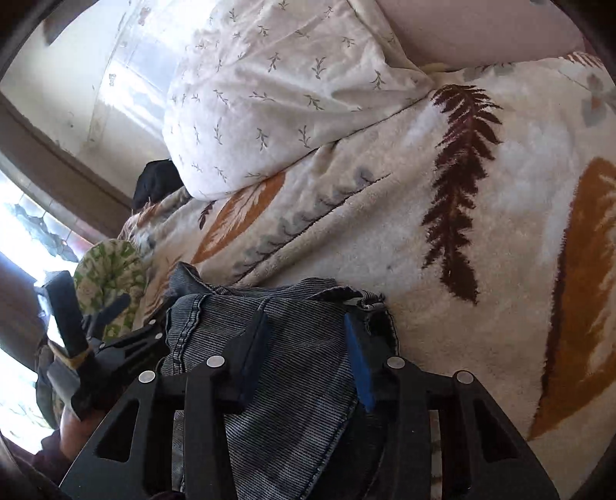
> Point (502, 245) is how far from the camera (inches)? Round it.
3
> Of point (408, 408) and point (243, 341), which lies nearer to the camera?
point (408, 408)
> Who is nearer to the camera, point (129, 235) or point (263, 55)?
point (263, 55)
